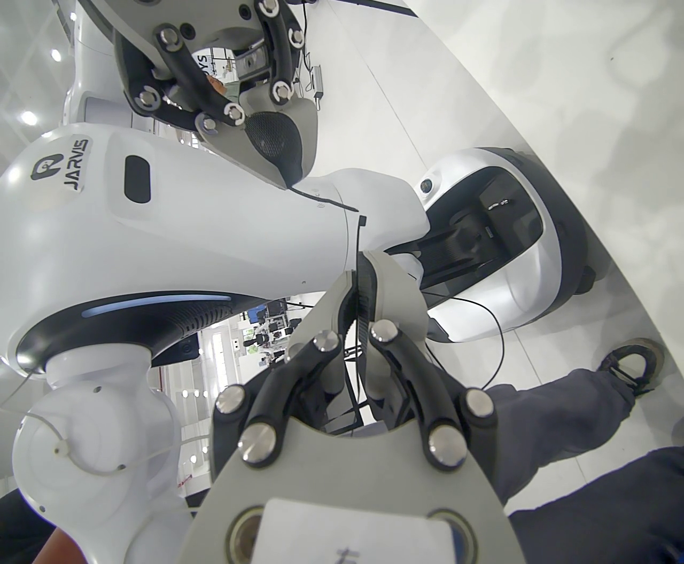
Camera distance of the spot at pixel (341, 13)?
Around 187.2 cm.
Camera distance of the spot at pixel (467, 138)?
Around 111.1 cm.
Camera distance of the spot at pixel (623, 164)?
Around 19.9 cm.
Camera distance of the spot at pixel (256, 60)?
Around 11.4 cm.
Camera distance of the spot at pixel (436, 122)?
Around 124.7 cm.
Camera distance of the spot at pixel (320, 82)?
Around 229.4 cm.
